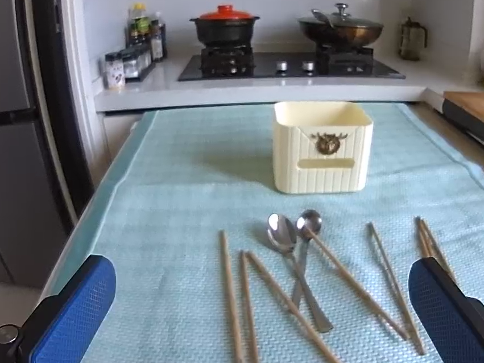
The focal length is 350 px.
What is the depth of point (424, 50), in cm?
137.1
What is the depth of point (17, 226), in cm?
108.0
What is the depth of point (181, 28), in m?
1.426
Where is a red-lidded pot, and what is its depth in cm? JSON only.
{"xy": [223, 28], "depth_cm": 112.9}
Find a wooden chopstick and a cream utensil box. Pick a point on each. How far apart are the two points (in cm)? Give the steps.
Wooden chopstick: at (257, 264), depth: about 44.9 cm
Cream utensil box: at (321, 140), depth: about 55.4 cm
Gap across the image: about 19.5 cm
Depth gap = 55.4 - 44.9 = 10.5 cm
Straight-line distance = sqrt(gap across the image^2 + depth gap^2) = sqrt(19.5^2 + 10.5^2) = 22.1 cm
